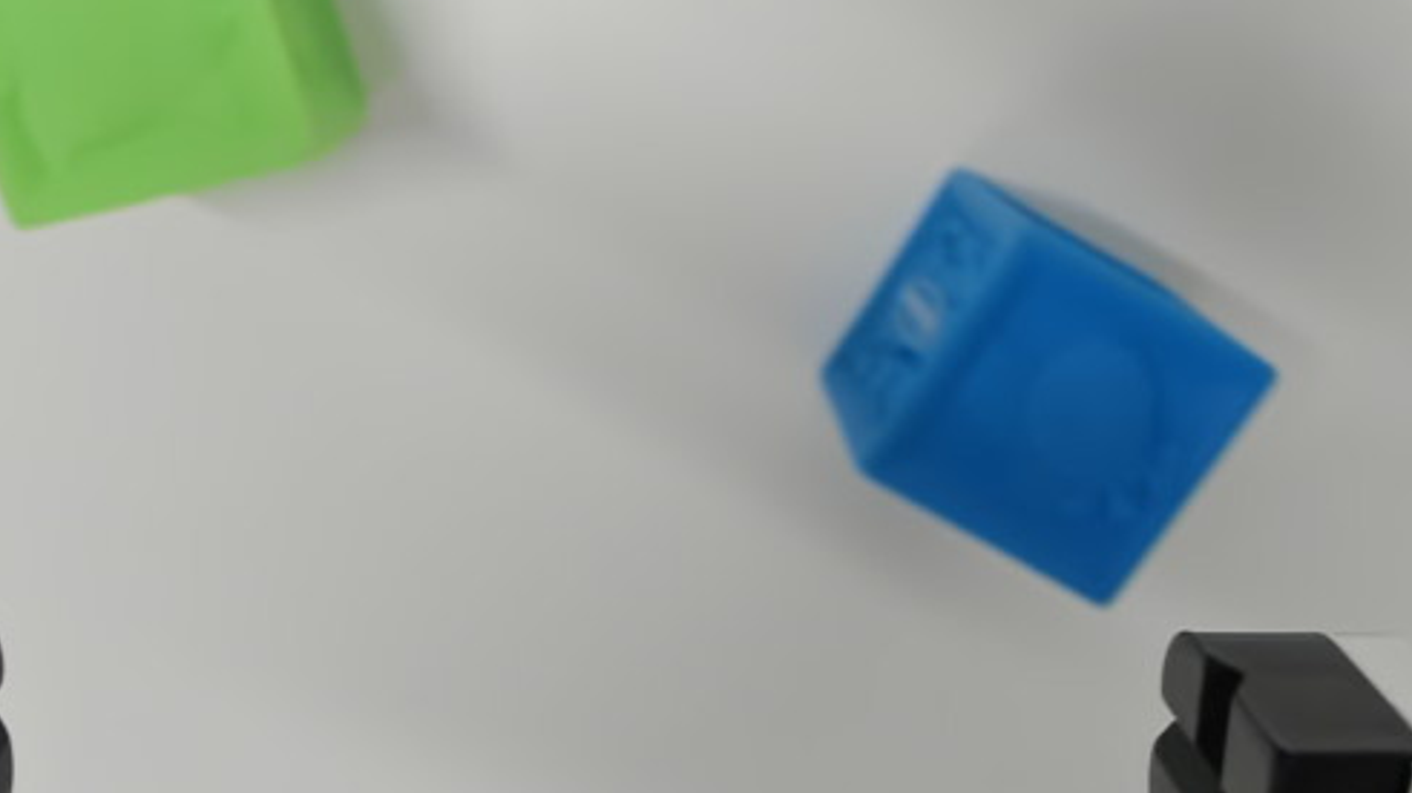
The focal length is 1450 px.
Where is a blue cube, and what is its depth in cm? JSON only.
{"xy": [1022, 383], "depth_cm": 25.7}
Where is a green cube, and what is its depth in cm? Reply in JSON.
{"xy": [133, 1], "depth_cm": 23.9}
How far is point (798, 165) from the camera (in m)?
0.298
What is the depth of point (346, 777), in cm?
33.3
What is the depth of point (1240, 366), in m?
0.256
